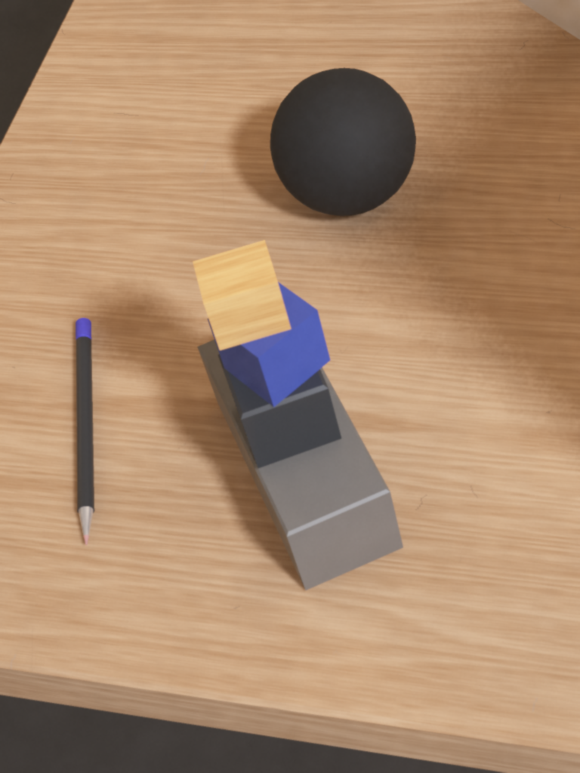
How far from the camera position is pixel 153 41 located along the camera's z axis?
2.614ft

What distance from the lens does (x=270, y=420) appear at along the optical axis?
1.746 feet

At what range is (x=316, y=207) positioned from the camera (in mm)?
663

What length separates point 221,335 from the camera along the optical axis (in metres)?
0.504

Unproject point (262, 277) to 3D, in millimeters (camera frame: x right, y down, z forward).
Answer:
(-9, -37, 494)

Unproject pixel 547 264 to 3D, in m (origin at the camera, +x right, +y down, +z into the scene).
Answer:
(0.114, -0.054, 0.643)

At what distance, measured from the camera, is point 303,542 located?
0.538 m

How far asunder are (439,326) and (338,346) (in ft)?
0.147

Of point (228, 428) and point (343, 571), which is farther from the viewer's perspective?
point (228, 428)

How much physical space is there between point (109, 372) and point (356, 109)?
159 millimetres

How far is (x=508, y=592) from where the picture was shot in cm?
54.6

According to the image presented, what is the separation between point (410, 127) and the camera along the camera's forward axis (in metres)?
0.653

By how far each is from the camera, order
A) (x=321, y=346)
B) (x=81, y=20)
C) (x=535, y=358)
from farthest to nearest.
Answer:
1. (x=81, y=20)
2. (x=535, y=358)
3. (x=321, y=346)

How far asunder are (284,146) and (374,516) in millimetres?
190

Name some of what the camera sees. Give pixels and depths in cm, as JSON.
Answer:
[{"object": "block", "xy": [242, 295], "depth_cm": 49.2}]

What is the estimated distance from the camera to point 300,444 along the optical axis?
54.7 cm

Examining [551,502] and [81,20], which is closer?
[551,502]

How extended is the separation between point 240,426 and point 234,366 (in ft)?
0.138
